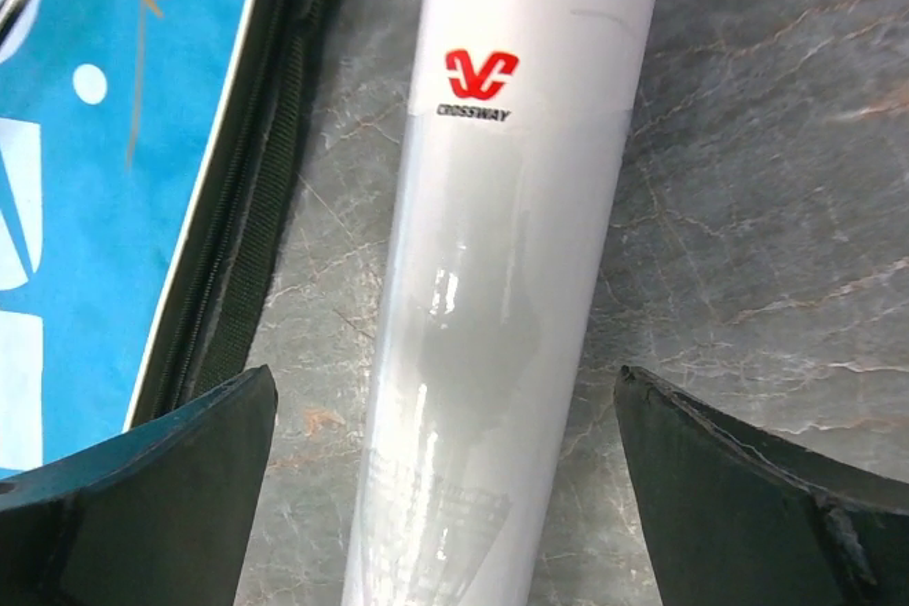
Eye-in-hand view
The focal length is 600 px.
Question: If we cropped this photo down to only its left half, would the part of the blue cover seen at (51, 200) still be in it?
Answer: Yes.

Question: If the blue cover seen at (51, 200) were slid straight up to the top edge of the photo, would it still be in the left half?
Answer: Yes.

